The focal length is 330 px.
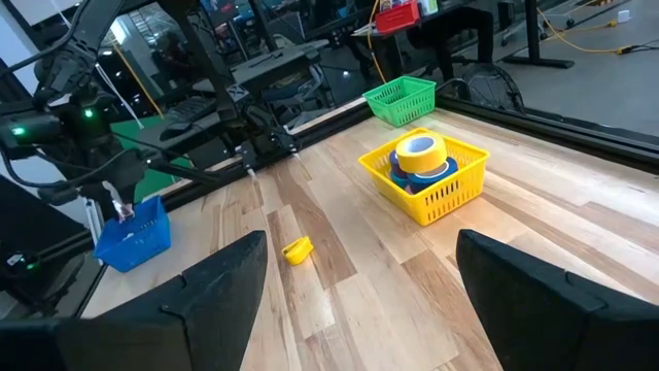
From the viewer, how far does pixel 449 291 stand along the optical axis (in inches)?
12.39

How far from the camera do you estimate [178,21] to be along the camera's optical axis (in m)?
0.611

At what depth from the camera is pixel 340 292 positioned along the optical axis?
1.193 ft

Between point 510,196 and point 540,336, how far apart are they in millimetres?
365

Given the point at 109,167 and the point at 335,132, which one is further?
the point at 335,132

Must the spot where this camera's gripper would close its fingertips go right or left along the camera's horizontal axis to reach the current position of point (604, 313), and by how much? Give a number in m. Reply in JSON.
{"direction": "right", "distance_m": 0.037}

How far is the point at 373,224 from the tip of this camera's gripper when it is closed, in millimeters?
339

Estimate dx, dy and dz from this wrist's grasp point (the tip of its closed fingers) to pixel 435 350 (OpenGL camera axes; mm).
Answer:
(72, -116, -162)

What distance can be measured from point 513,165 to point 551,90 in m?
2.554

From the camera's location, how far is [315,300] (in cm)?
36.6

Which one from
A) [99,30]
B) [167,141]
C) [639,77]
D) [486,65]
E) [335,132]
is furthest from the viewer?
[639,77]

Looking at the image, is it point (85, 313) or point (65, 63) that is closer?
point (65, 63)

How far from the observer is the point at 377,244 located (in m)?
0.407

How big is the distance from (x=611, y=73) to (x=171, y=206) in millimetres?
2943

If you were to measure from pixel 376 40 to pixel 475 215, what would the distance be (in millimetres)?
2412

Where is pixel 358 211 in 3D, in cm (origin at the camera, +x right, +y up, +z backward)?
(3.5, -3.7, -48.2)

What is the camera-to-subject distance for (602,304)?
0.200 feet

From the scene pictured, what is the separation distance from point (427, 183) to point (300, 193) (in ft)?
0.868

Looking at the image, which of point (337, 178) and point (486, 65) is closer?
point (337, 178)

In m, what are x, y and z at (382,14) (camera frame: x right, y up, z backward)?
(0.335, 1.192, -2.320)

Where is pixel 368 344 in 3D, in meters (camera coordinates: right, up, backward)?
(0.030, -0.142, -0.298)

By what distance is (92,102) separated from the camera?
1.646 feet

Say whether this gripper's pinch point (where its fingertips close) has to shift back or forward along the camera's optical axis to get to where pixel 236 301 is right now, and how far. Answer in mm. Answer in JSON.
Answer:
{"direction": "back", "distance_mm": 29}

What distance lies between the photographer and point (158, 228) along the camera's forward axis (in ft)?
1.912

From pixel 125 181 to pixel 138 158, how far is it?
4.5cm

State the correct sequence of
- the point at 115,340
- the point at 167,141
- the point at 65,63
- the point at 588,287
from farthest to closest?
the point at 167,141 → the point at 65,63 → the point at 588,287 → the point at 115,340

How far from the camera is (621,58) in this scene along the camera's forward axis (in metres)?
2.469
